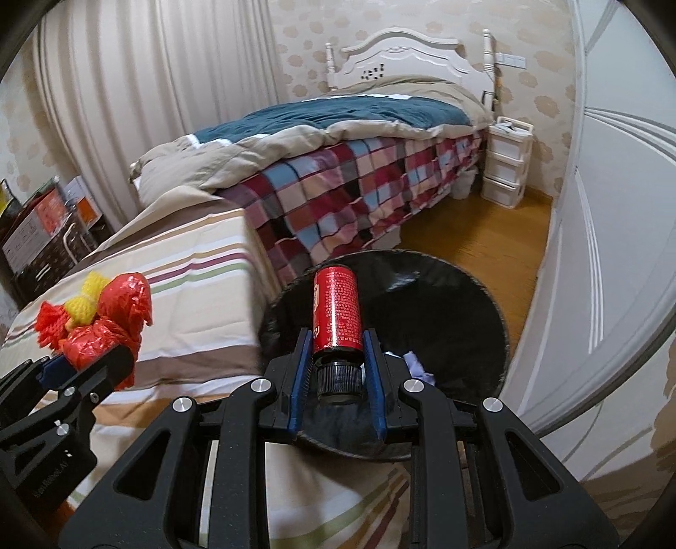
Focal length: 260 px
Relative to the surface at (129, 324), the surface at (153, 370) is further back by 5.6 centimeters.
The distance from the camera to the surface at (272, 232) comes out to 56.9 centimeters.
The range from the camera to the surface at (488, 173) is 142.0 centimeters.
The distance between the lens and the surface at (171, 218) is 35.6 centimeters.
